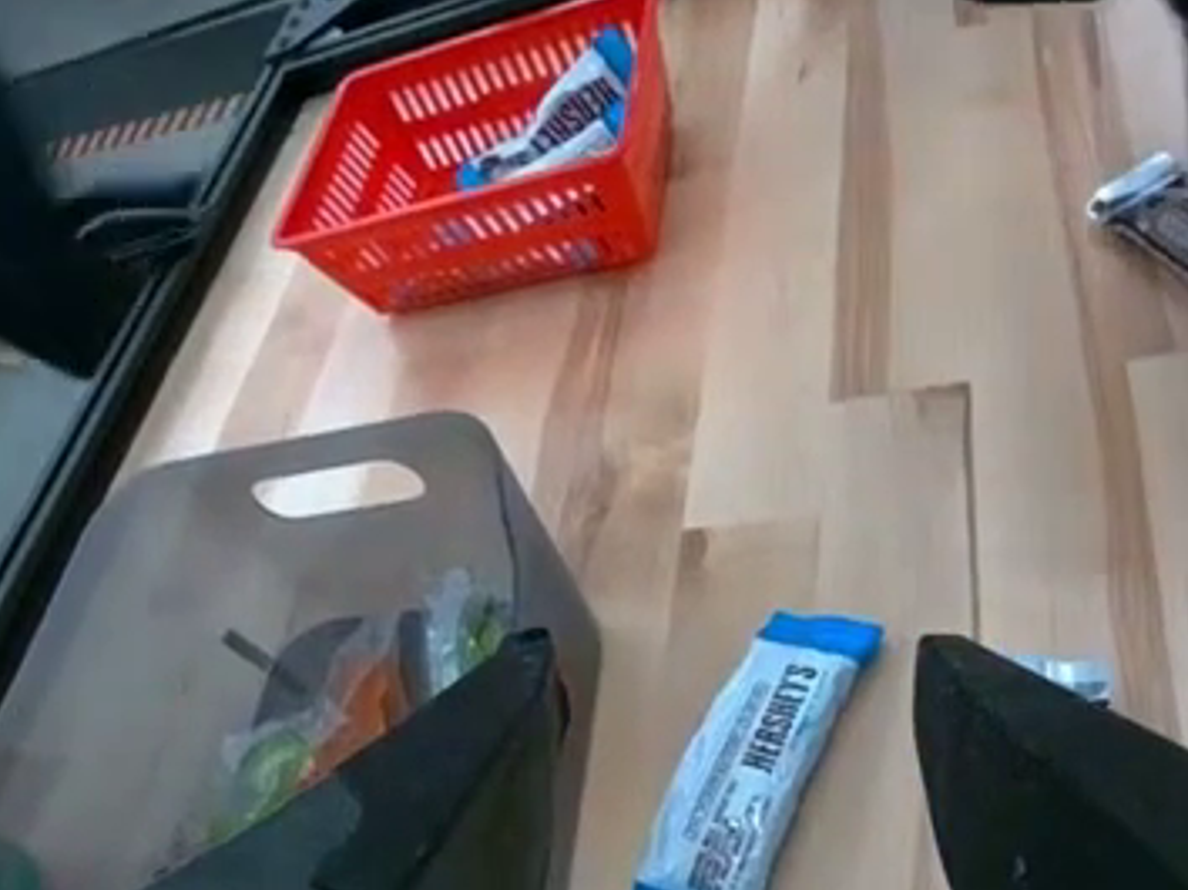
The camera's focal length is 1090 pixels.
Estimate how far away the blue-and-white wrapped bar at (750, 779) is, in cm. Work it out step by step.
Real size ≈ 2.9 cm
Endpoints: (686, 752), (798, 799)
Size in the image = sqrt((798 - 686)^2 + (799 - 752)^2) = 121 px
Distance from the camera = focal length * real size / size in the image = 1090 * 2.9 / 121 = 26.1 cm
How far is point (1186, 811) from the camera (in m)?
0.069
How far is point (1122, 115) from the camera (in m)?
0.366
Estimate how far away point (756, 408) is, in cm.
35.4
